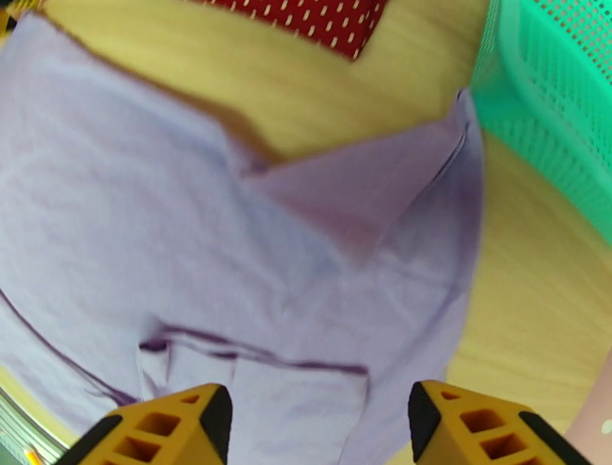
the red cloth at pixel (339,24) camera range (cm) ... 19
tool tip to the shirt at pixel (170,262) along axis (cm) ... 11
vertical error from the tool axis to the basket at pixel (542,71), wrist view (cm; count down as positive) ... -13
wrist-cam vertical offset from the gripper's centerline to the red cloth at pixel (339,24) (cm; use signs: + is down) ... -13
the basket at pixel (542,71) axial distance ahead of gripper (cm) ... 21
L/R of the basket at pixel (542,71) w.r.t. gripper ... right
